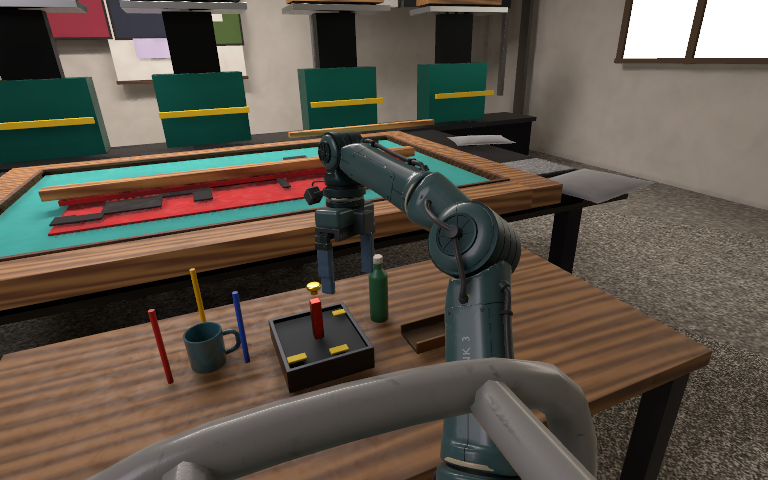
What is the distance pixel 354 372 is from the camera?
94.0 centimetres

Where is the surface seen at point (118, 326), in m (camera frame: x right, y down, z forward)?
(-1.544, 0.503, 2.526)

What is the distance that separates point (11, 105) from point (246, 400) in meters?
3.98

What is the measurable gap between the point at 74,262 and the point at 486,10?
462.1cm

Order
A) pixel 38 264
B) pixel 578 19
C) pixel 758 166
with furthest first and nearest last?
pixel 578 19 > pixel 758 166 > pixel 38 264

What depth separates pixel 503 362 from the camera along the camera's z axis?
0.15 meters

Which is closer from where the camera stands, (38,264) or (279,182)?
(38,264)

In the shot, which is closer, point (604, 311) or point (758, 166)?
point (604, 311)

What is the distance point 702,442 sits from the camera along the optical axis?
66.36 inches

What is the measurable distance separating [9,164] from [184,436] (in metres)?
4.58

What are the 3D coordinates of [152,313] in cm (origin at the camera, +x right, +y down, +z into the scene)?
(-45.8, 14.5, 86.0)

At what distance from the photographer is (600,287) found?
279.8 centimetres

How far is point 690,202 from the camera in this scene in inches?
168.12

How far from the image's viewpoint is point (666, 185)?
4.81 m

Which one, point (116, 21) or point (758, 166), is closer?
point (758, 166)

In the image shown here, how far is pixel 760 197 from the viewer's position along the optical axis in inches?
159.48

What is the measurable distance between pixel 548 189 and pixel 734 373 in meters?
1.26

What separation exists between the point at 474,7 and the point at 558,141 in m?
2.46

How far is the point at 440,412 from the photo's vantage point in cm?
13.6

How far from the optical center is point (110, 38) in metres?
5.04

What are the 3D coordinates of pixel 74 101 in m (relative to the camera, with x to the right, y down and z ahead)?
(-2.575, -1.152, 3.615)

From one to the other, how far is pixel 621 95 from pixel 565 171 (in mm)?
3591

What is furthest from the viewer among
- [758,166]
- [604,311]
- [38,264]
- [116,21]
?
[116,21]
